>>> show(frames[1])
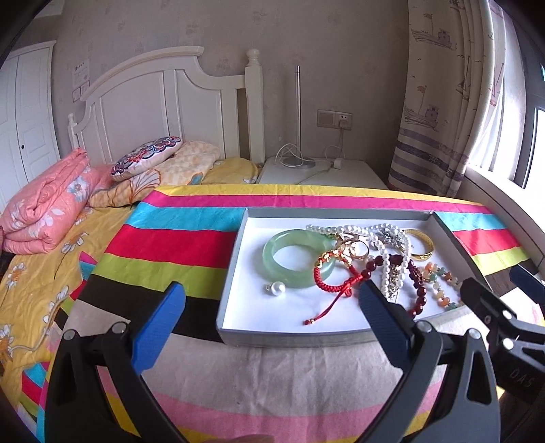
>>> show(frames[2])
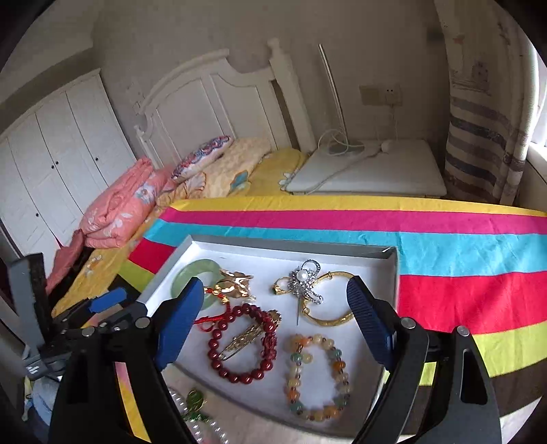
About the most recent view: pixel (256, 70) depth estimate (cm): 79
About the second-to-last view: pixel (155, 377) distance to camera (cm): 12
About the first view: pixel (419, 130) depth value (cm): 59
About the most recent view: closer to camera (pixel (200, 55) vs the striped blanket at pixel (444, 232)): striped blanket at pixel (444, 232)
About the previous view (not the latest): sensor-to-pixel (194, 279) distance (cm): 21
